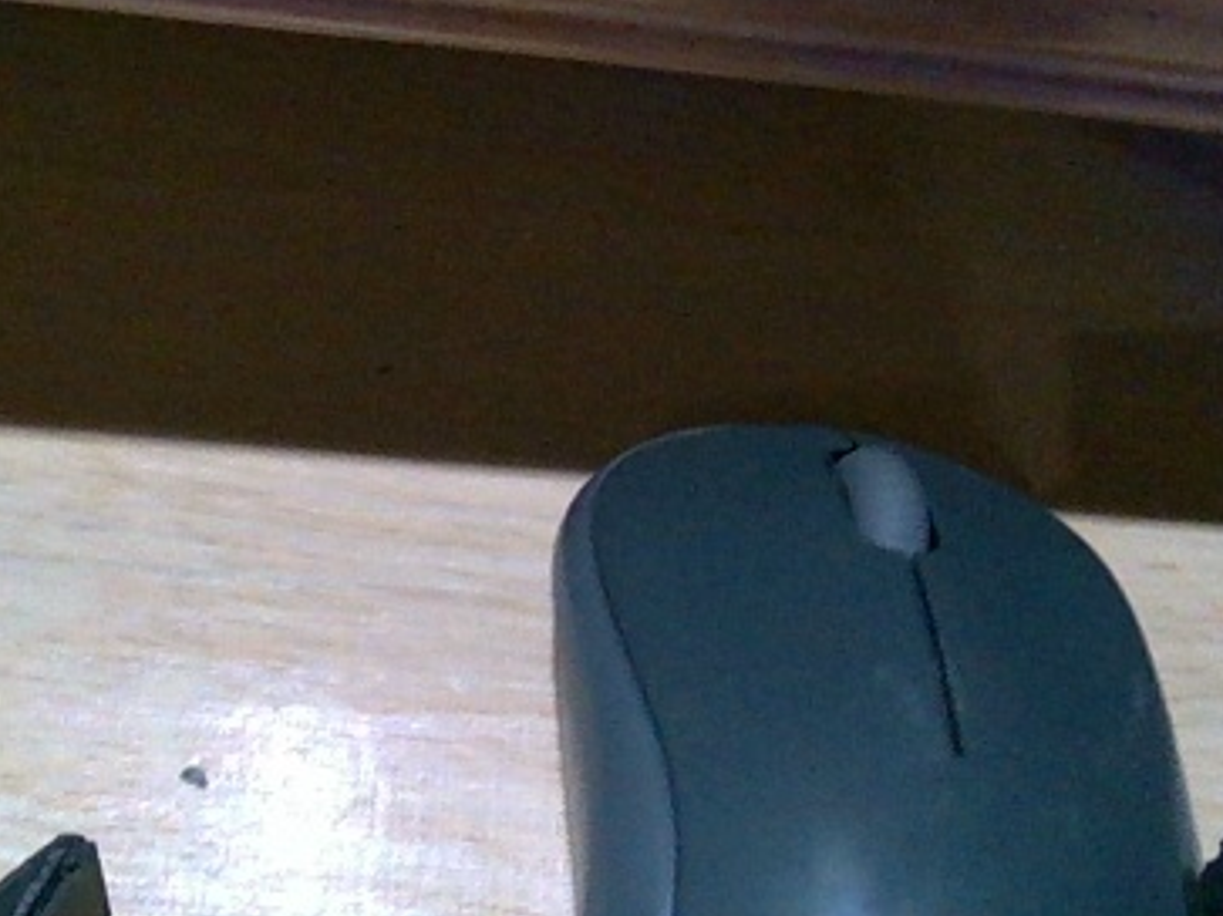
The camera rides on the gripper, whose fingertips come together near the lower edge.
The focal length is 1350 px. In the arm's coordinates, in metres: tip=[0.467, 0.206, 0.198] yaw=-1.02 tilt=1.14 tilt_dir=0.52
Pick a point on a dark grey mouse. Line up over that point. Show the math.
Dark grey mouse: at (881, 880)
Going straight down, the gripper lands at: (630, 906)
Error right in the picture ≈ 0.019 m
Error up in the picture ≈ 0.002 m
Picture right, in the arm's axes = (cos(yaw), sin(yaw)) = (cos(-1.02), sin(-1.02)) = (0.523, -0.852)
Picture up, in the arm's axes = (-sin(yaw), cos(yaw)) = (0.852, 0.523)
Move = error right × picture right + error up × picture up = 0.019 × (0.523, -0.852) + 0.002 × (0.852, 0.523) = (0.012, -0.015) m
Goal = tip + move = (0.467, 0.206) + (0.012, -0.015) = (0.479, 0.191) m
Length of the move = √(0.012² + (-0.015)²) = 0.019 m
Lined up before moving (within 0.02 m)? 0.019 < 0.02, so yes
